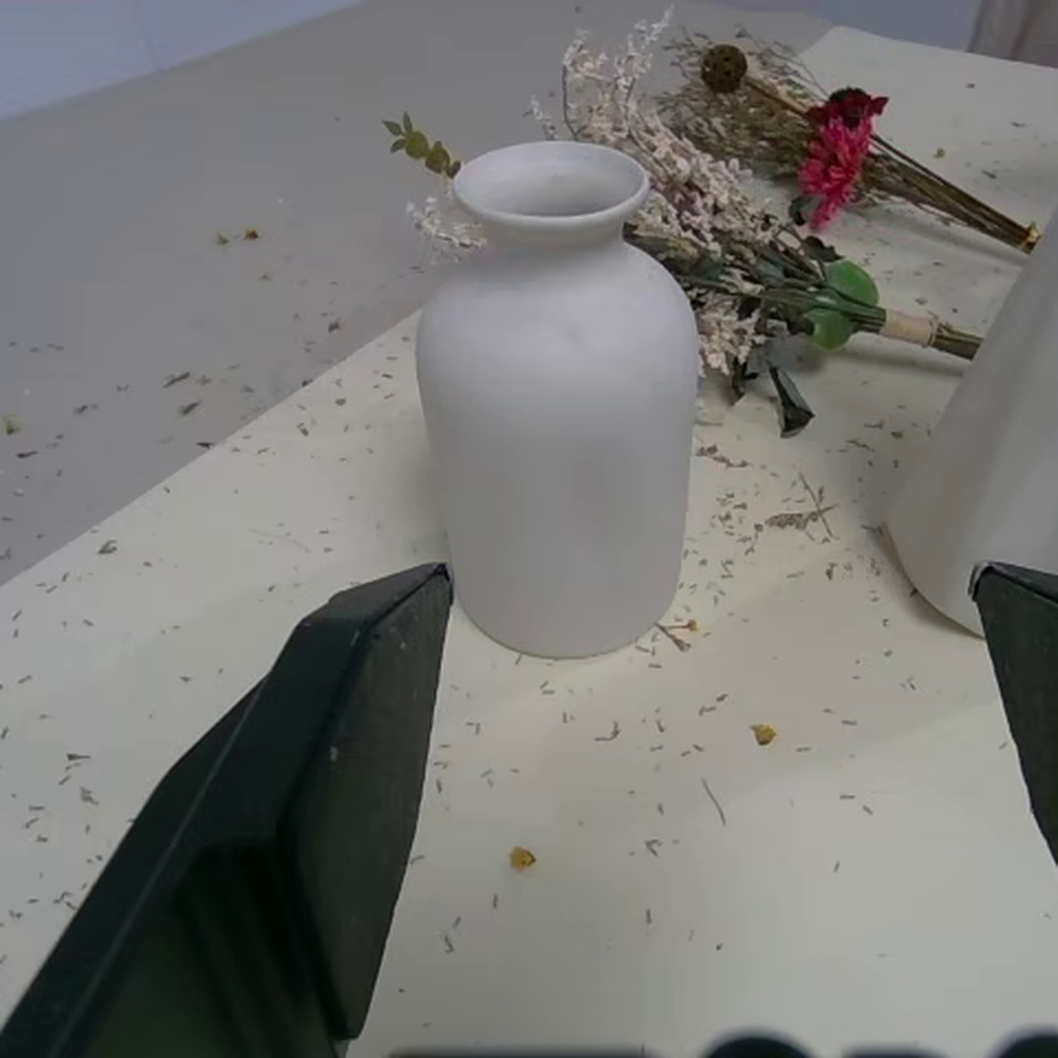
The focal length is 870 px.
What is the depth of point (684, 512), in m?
0.264
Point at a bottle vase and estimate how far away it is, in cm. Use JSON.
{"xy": [556, 395], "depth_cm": 20.5}
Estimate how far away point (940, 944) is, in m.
0.213
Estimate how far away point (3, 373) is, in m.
0.371
